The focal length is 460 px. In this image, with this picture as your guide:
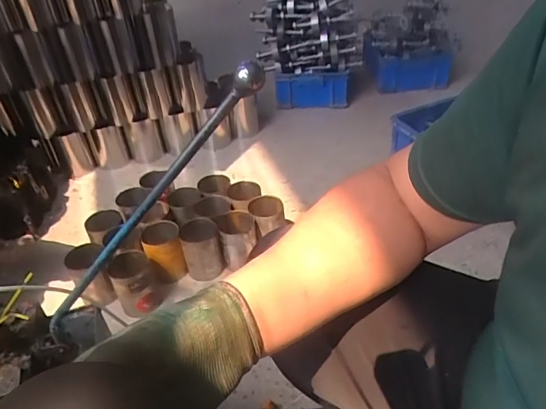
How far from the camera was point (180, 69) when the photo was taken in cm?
155.1

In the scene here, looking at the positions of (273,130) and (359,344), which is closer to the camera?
(359,344)

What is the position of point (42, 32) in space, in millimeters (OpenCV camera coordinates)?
(-711, -531, 1407)

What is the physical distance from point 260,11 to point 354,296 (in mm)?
1492

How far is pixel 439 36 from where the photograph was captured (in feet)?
5.788

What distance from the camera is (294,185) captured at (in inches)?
54.32

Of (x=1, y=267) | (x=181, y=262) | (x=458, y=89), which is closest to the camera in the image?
(x=181, y=262)

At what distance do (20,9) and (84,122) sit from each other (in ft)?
1.301

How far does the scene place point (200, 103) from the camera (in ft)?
6.254

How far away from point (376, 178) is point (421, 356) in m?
0.179

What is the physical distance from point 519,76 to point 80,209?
138.1 centimetres

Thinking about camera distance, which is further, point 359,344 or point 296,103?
point 296,103

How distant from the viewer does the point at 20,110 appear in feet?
4.876

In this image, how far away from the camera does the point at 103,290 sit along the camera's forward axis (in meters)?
1.073

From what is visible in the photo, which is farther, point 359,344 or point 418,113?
point 418,113

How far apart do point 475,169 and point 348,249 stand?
12.0 cm

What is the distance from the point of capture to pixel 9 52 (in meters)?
1.430

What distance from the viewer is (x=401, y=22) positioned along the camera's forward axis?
5.727 ft

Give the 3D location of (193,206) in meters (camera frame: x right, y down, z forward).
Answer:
(-0.202, 0.005, 1.156)

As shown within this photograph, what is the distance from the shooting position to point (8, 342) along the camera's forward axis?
0.575 meters

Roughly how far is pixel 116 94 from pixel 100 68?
0.092m

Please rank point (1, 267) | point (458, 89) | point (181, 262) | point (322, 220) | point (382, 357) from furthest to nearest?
1. point (458, 89)
2. point (1, 267)
3. point (181, 262)
4. point (382, 357)
5. point (322, 220)

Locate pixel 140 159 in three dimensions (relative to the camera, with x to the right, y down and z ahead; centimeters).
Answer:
(-50.1, -17.3, 172.9)
